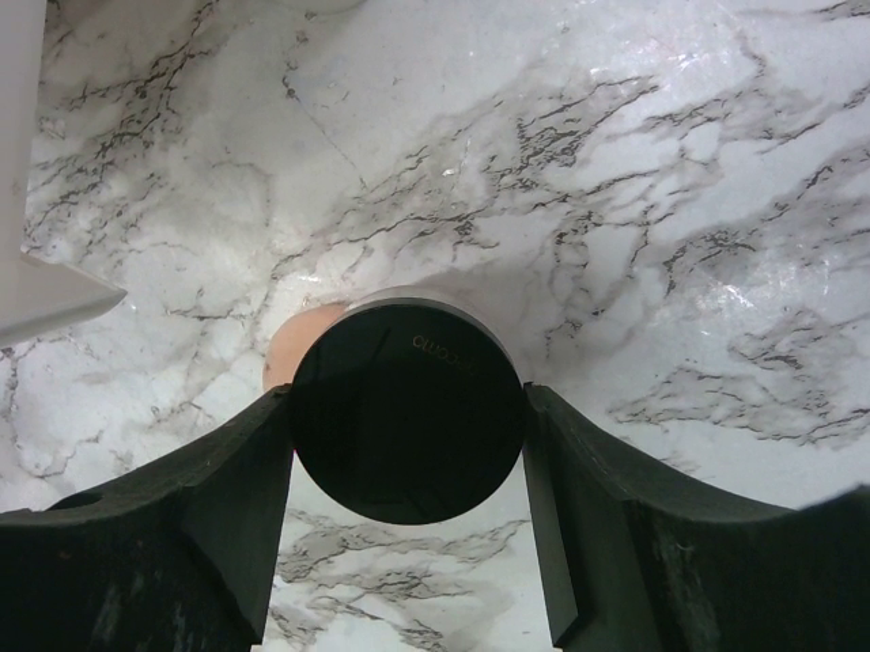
Estimate the width of the compact at column 409, row 390: is it below 3 cm?
(a) No
(b) Yes

a

Toward which side of the frame must the compact at column 409, row 390 be moved to get to the marble at column 632, row 177? Pick left or right.
(a) left
(b) right

b

In this photo, which way must the marble at column 632, row 177 travel vertically to reach the compact at column 409, row 390: up or down?
(a) up
(b) down

b

